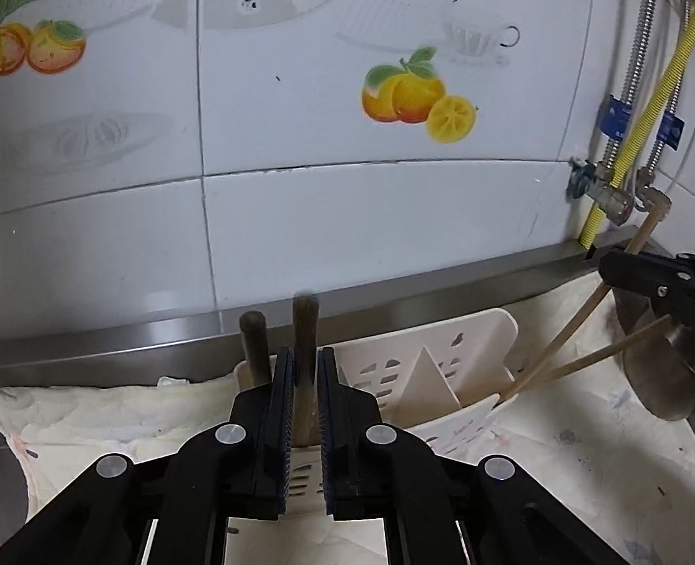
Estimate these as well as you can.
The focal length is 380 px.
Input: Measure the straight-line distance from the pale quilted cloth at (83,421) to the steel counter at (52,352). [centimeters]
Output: 5.8 centimetres.
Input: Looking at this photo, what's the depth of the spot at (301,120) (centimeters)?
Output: 21.5 centimetres.
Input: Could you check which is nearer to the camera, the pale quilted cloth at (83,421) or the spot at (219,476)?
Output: The spot at (219,476).
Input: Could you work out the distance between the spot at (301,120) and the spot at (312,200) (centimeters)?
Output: 5.8 centimetres.
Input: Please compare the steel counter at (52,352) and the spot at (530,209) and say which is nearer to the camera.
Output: The steel counter at (52,352).
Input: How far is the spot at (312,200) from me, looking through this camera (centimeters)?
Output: 25.5 centimetres.
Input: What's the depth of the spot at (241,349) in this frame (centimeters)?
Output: 27.3 centimetres.
